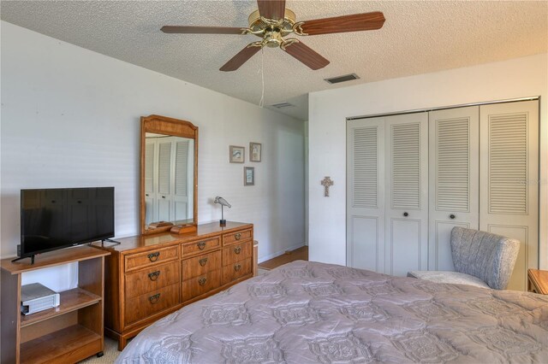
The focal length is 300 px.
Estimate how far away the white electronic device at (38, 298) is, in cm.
200.2
